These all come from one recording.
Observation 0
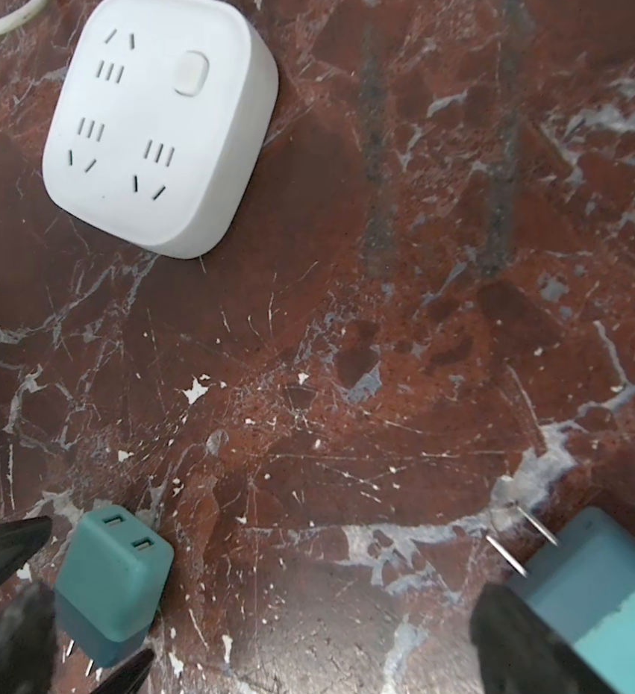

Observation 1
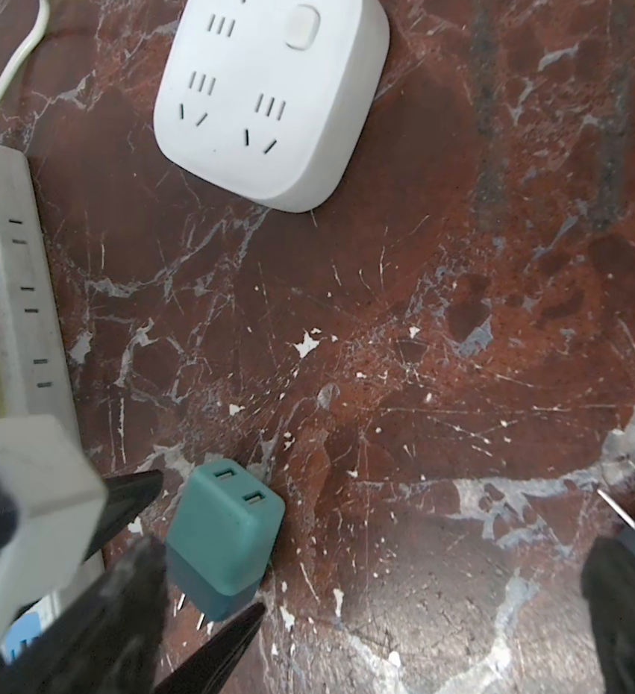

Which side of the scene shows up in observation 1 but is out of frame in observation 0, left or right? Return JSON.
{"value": "left"}

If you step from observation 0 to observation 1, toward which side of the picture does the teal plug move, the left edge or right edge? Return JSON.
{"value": "right edge"}

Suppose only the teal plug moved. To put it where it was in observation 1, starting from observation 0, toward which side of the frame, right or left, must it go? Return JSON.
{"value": "right"}

